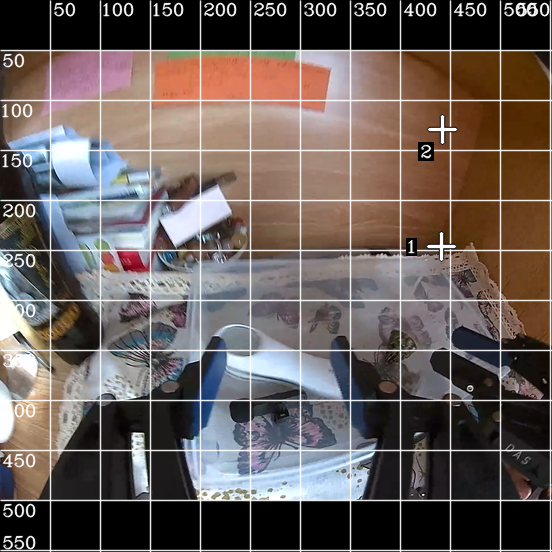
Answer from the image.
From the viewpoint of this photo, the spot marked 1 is sixteen inches away.
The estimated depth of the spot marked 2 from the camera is ten inches.
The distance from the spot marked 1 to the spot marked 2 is ten inches.
